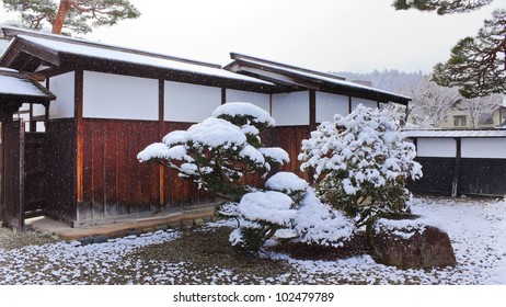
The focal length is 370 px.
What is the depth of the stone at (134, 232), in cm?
777.9
